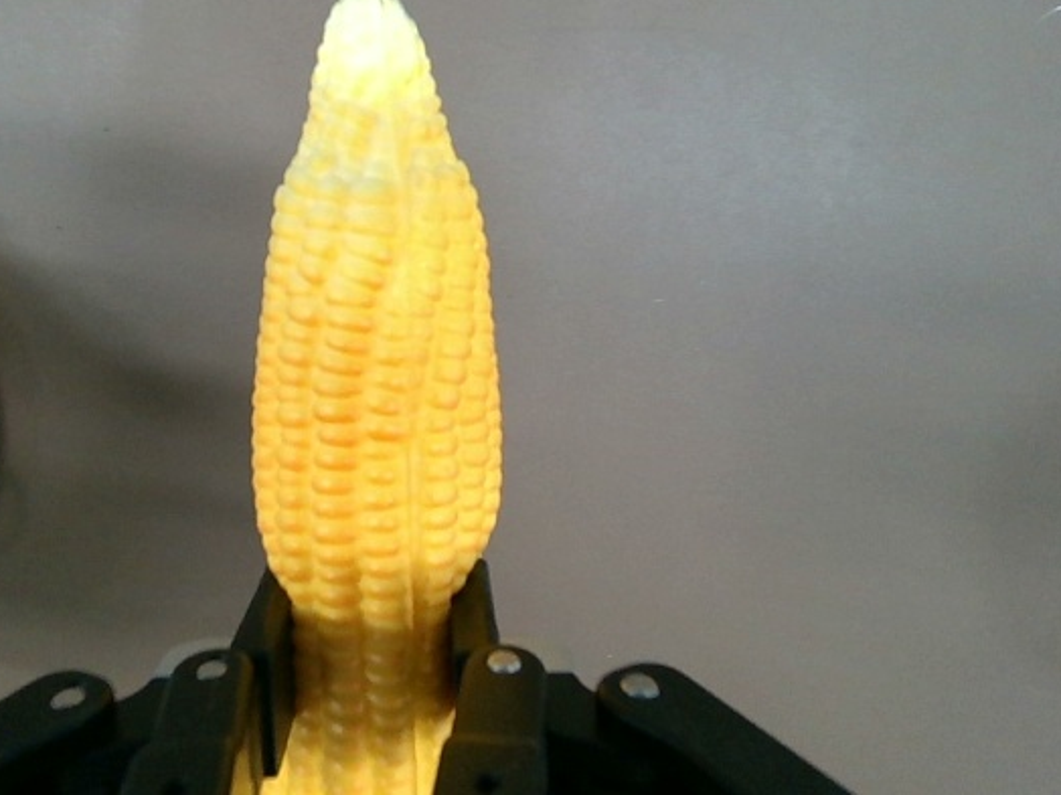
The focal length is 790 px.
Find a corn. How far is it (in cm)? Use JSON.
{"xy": [377, 419], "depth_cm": 12.9}
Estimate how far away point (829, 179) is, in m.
0.402
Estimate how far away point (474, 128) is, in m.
0.406
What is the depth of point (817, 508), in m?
0.436
